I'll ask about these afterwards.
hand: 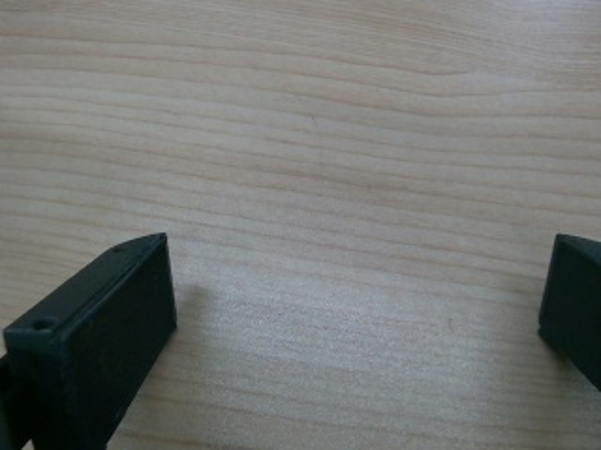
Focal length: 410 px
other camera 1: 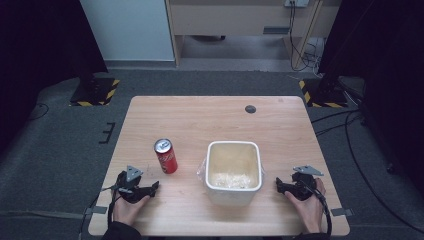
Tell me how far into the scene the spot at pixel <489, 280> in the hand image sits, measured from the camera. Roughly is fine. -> 117 millimeters
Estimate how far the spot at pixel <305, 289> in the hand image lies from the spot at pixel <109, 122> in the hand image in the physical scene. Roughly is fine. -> 93 millimeters
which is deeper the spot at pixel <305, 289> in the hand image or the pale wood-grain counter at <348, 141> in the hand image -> The pale wood-grain counter at <348, 141> in the hand image
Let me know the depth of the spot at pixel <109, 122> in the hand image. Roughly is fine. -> 148 millimeters
